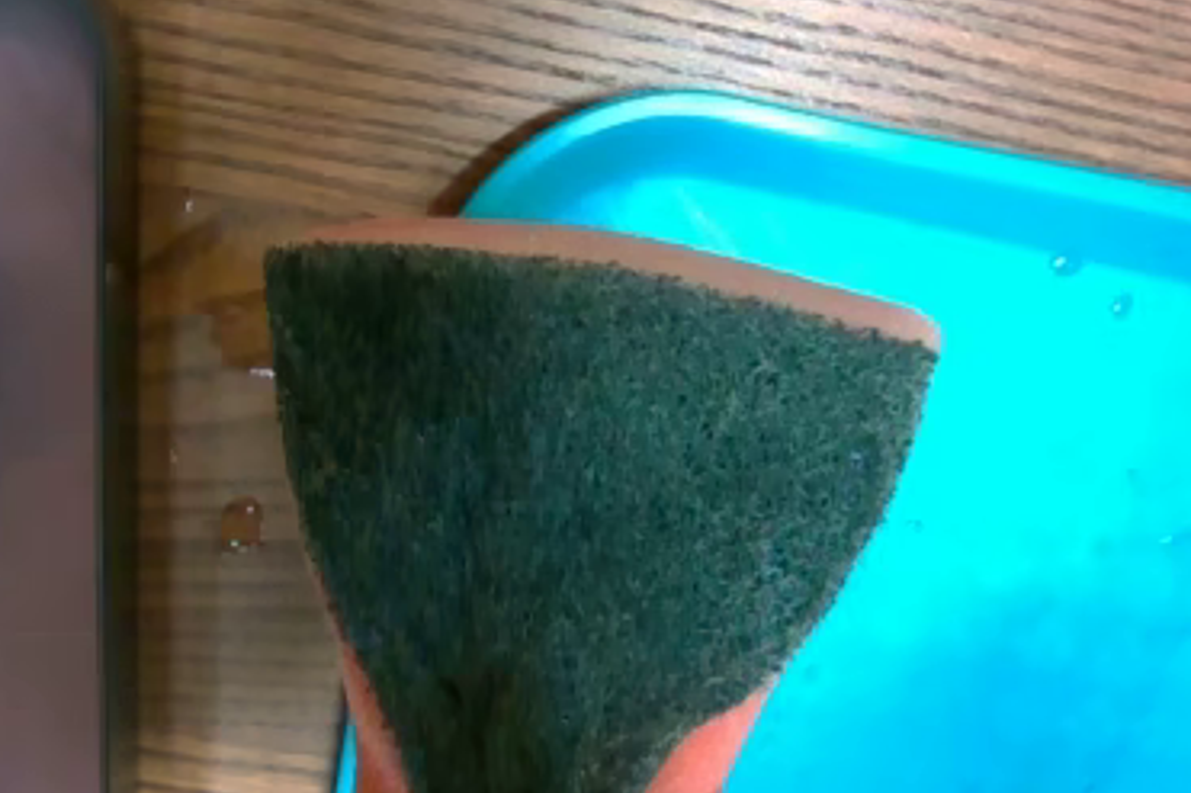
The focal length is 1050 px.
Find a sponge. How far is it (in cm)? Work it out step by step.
Pixel: (598, 415)
Edges: (296, 483), (814, 619)
Size in the image = √((814 − 296)² + (619 − 483)²) = 536 px
True size ≈ 4.7 cm
Depth = focal length × true size / size in the image = 1050 × 4.7 / 536 = 9.2 cm
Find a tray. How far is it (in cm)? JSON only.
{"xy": [1102, 752], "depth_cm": 24.8}
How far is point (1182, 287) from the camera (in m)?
0.212
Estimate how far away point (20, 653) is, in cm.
22.6
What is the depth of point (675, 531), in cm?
8.7
